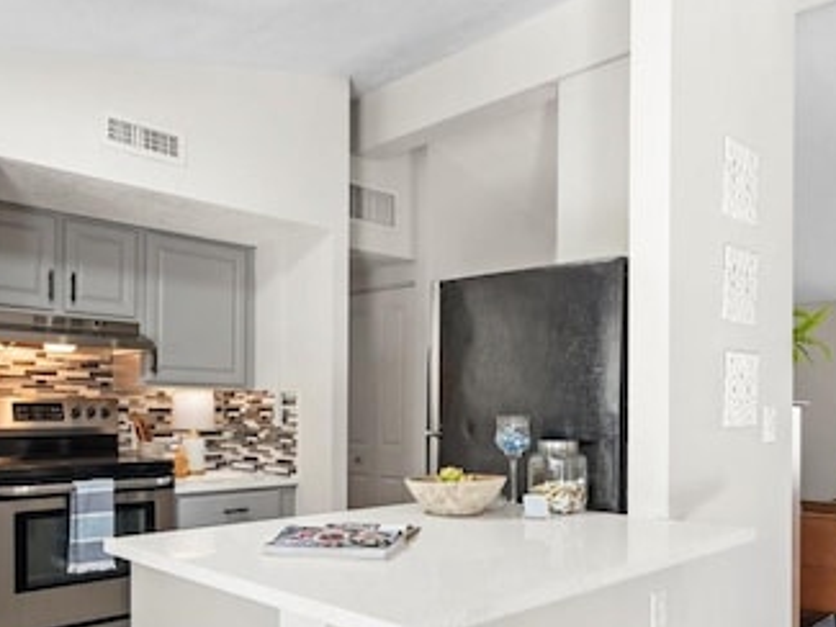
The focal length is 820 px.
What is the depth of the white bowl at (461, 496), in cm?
207.6
